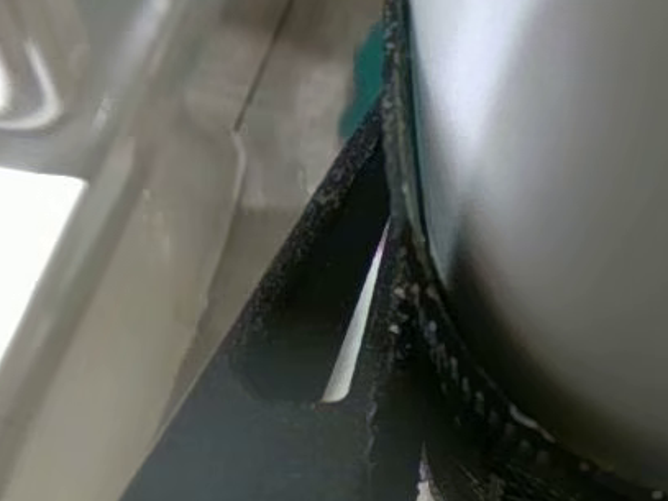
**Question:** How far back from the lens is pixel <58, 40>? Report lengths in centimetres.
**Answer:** It's 28.1cm away.

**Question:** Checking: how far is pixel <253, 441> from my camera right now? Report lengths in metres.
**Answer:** Looks like 0.081m.

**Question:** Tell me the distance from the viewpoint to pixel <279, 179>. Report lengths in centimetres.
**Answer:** I'd say 77.4cm.

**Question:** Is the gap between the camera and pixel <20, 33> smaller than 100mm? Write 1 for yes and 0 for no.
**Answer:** 0

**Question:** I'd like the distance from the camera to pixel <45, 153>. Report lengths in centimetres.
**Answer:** Maybe 31.9cm.

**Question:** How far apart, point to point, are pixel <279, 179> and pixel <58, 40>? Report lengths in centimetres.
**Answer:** I get 49.5cm.

